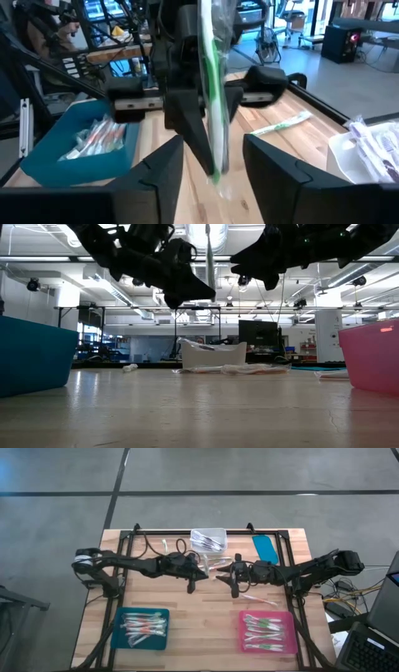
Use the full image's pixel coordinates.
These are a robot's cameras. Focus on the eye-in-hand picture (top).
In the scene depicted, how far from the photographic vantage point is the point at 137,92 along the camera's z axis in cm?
19.5

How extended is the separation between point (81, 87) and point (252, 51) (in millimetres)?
3557

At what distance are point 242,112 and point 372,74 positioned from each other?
2.86 meters

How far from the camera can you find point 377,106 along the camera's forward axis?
1.89 meters

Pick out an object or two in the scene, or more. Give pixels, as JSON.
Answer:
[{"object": "wrapped toothbrush", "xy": [211, 93]}]

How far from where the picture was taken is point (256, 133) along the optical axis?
0.45 meters

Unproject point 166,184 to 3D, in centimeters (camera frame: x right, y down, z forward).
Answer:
(-1.1, 2.6, 7.0)

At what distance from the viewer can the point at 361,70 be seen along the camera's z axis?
261.9 centimetres

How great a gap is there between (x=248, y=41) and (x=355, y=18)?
180.6 centimetres

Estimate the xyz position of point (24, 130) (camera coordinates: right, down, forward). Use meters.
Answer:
(-0.435, 0.050, 0.502)

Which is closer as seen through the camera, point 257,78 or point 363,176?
point 257,78

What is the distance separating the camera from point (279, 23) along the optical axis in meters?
4.07

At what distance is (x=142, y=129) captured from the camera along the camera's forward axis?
20.95 inches

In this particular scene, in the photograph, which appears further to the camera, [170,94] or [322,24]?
[322,24]

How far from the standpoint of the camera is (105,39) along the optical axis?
167.7 centimetres

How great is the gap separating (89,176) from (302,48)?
4.18m

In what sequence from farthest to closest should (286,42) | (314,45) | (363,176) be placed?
(286,42)
(314,45)
(363,176)

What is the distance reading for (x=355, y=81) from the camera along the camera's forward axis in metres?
2.38
